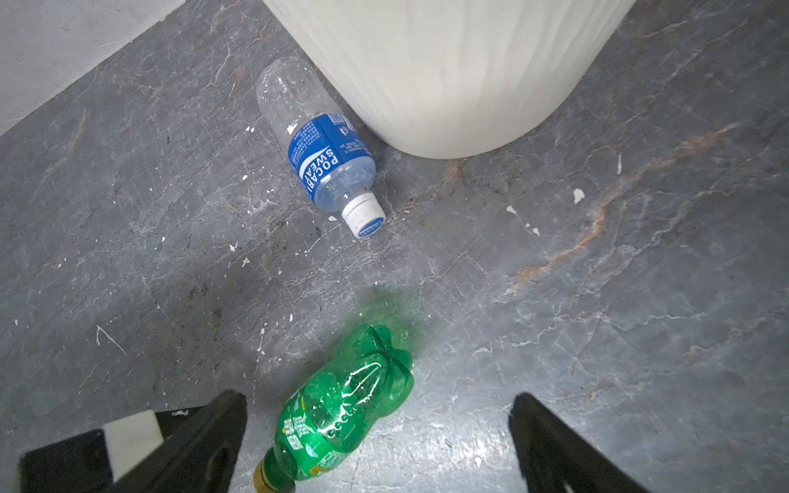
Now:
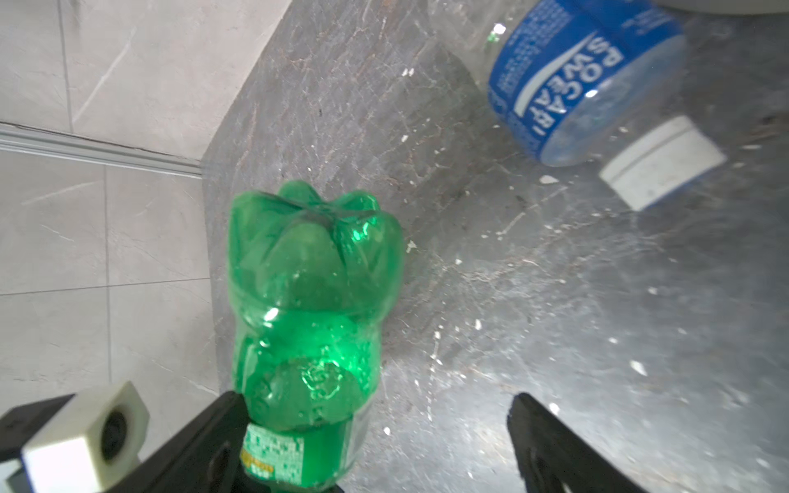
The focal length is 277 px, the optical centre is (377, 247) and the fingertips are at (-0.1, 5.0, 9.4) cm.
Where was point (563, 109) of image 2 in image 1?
[316, 180]
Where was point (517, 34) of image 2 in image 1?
[297, 135]
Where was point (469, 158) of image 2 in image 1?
[289, 199]
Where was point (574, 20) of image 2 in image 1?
[321, 137]
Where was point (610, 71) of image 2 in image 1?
[333, 166]
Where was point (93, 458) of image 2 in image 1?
out of view
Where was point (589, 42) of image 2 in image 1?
[326, 150]
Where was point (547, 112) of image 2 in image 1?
[311, 180]
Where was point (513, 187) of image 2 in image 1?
[314, 221]
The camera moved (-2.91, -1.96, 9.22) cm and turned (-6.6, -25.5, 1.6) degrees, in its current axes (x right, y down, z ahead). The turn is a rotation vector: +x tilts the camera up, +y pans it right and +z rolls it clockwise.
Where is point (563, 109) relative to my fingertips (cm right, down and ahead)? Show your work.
Match in image 1: (316, 180)
Lens distortion: small
Without the rotation = (316, 180) rotated by (6.6, 25.5, -1.6) degrees = (439, 145)
Disparity in x = 439 - 563 = -124 px
Pixels from centre = 439 - 377 = 62 px
Depth = (focal length × move right - pixels from centre × move ahead) / disparity = (277 × (-2.91) - 62 × 9.22) / (-124) = (-806.07 - 571.64) / (-124) = -1377.71 / (-124) = 11.1 cm
Right of the camera ≈ 7.5 cm
Down from the camera ≈ -5.2 cm
Offset = (right, down, depth) - fingertips = (7.5, -5.2, 11.1) - (-0.1, 5.0, 9.4) = (7.6, -10.2, 1.7) cm
Between the fingers? no
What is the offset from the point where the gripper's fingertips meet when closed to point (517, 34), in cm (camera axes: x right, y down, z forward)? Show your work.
Match in image 1: (297, 135)
Lens distortion: small
Without the rotation = (297, 135) rotated by (6.6, 25.5, -1.6) degrees = (418, 100)
Disparity in x = 418 - 517 = -99 px
Pixels from centre = 418 - 377 = 41 px
Depth = (focal length × move right - pixels from centre × move ahead) / disparity = (277 × (-2.91) - 41 × 9.22) / (-99) = (-806.07 - 378.02) / (-99) = -1184.09 / (-99) = 12.0 cm
Right of the camera ≈ 6.1 cm
Down from the camera ≈ -8.7 cm
Offset = (right, down, depth) - fingertips = (6.1, -8.7, 12.0) - (-0.1, 5.0, 9.4) = (6.2, -13.7, 2.6) cm
Between the fingers? no
